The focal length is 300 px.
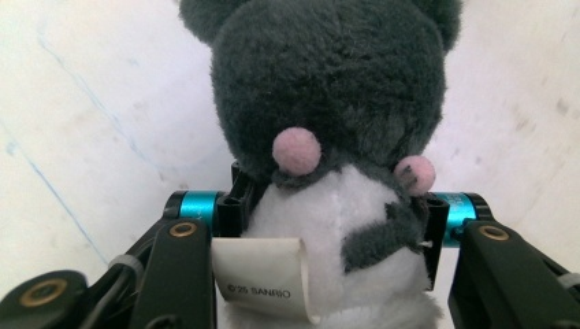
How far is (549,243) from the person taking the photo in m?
0.175

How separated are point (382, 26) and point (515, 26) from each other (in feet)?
0.735

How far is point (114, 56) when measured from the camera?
8.29 inches

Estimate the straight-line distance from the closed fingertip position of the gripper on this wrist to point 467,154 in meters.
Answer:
0.131

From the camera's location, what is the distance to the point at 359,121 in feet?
0.219

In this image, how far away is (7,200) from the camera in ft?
0.597

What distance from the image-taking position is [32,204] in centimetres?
18.1

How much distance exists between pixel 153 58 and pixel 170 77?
0.021 metres

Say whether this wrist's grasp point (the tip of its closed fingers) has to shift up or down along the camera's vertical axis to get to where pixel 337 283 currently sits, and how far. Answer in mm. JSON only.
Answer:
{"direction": "down", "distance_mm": 19}

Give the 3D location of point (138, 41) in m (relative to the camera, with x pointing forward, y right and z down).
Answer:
(0.214, -0.110, -0.089)

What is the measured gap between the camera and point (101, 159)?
189mm

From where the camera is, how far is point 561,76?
0.206 metres

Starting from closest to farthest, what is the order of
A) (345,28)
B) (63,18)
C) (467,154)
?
(345,28) < (467,154) < (63,18)

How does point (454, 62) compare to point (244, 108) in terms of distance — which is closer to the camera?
point (244, 108)

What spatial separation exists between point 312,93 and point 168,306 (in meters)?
0.050

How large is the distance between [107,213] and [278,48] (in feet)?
0.547

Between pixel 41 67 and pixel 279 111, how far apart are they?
22.9cm

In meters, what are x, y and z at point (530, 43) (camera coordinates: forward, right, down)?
(0.214, 0.174, -0.088)

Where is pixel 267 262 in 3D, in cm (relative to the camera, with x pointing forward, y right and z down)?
(6.3, -0.5, 2.1)

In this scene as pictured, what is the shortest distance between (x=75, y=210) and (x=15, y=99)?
9.4cm

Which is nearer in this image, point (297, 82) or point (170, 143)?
point (297, 82)

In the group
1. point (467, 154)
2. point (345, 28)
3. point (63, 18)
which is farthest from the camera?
point (63, 18)

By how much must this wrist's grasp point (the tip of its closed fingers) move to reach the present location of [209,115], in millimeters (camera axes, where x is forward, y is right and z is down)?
(84, -63, -40)

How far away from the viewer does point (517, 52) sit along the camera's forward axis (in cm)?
21.2

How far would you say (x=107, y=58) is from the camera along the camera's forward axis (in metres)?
0.210

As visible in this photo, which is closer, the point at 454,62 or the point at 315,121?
the point at 315,121

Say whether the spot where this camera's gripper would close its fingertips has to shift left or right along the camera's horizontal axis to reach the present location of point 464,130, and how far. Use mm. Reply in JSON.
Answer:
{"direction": "right", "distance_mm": 105}
